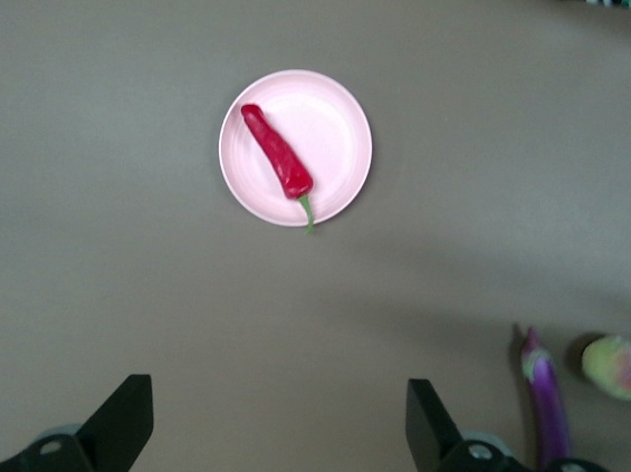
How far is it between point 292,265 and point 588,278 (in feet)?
1.340

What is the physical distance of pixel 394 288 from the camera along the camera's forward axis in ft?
1.980

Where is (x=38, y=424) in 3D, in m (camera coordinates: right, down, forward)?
(-0.415, 0.283, 0.631)

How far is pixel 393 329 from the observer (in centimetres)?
60.9

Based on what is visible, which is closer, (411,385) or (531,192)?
(411,385)

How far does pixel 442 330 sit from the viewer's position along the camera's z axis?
60.9 cm

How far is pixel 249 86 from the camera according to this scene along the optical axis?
55.1 cm

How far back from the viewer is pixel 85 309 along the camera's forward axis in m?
0.613

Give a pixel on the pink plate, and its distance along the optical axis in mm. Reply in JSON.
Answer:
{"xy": [337, 124], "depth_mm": 575}

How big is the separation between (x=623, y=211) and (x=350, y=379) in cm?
43.9

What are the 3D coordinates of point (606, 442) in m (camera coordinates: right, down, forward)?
(0.418, 0.297, 0.621)

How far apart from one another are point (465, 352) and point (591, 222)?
246mm

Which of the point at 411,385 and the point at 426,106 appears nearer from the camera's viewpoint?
the point at 411,385

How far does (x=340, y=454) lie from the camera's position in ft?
2.060

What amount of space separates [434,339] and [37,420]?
59.8cm

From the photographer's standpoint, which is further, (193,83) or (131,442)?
(193,83)

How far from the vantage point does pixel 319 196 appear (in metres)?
0.584

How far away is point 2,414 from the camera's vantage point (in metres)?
0.630
